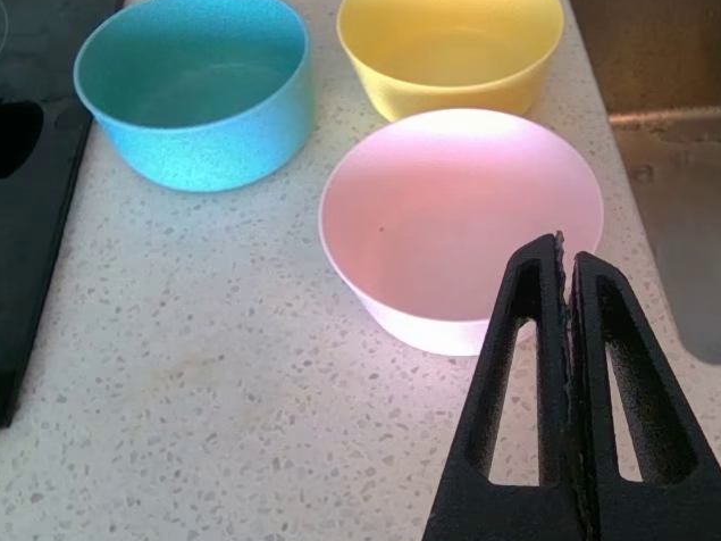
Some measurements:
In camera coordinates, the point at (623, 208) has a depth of 14.6 inches.
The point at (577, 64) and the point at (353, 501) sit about 11.7 inches from each other.
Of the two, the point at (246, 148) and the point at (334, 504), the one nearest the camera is the point at (334, 504).
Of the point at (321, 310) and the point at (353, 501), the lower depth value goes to the point at (353, 501).
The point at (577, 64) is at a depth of 17.5 inches.
